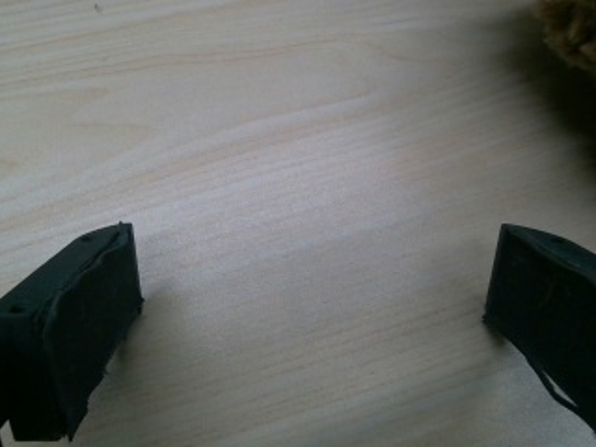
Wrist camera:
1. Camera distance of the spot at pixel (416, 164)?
The scene depth at the spot at pixel (416, 164) is 12.3 cm.
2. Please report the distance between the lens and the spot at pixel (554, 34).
In this image, the depth of the spot at pixel (554, 34) is roughly 11.9 cm.
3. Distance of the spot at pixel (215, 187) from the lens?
The camera is separated from the spot at pixel (215, 187) by 11.6 cm.
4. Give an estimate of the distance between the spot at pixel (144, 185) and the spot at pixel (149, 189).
As the crow flies, the spot at pixel (144, 185) to the spot at pixel (149, 189) is 0.2 cm.
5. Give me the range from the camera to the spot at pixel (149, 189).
Relative to the camera, the spot at pixel (149, 189) sits at a depth of 11.5 cm.
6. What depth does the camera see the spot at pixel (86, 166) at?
The scene depth at the spot at pixel (86, 166) is 11.8 cm.
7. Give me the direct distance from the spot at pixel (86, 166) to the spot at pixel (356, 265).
The vector from the spot at pixel (86, 166) to the spot at pixel (356, 265) has a length of 8.4 cm.
